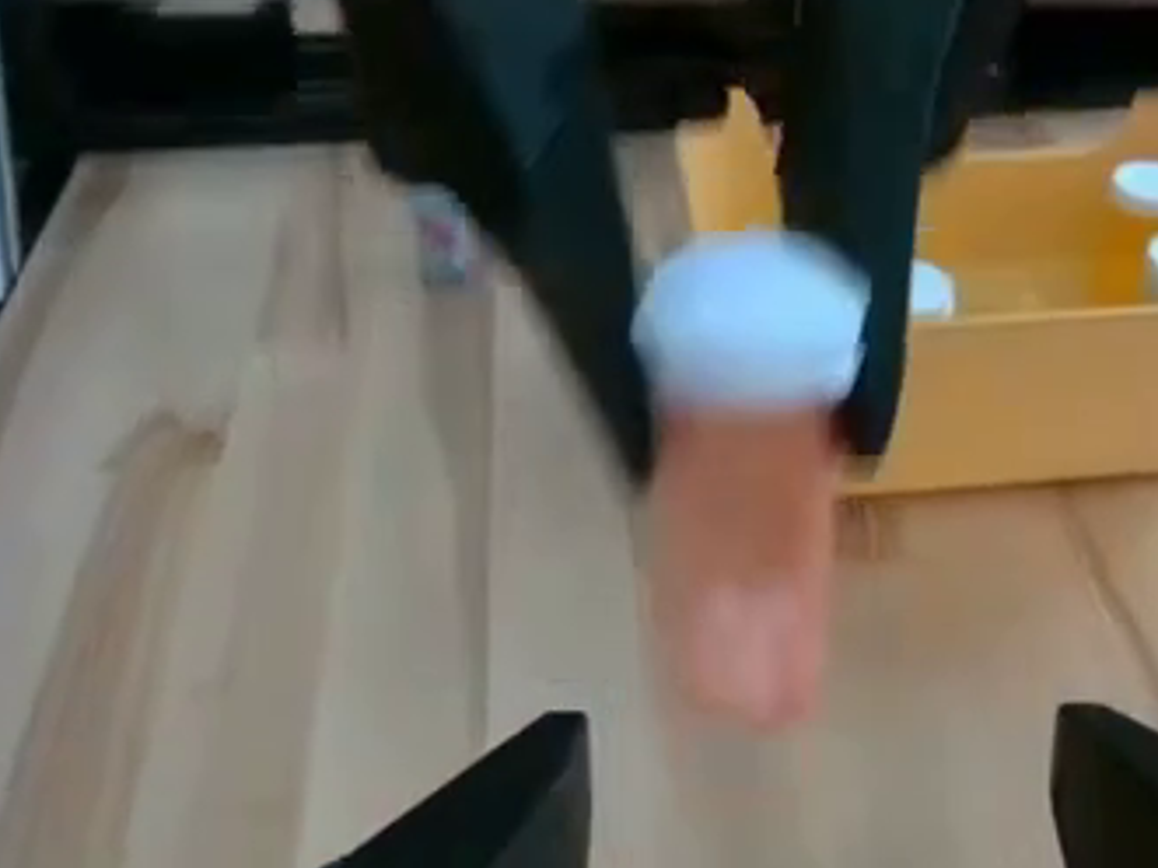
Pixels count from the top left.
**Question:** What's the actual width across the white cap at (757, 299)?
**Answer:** 0.025 m

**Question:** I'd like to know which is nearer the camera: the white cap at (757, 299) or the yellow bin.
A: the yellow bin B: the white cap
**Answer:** B: the white cap

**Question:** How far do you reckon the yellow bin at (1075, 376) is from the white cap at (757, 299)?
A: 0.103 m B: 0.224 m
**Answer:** B: 0.224 m

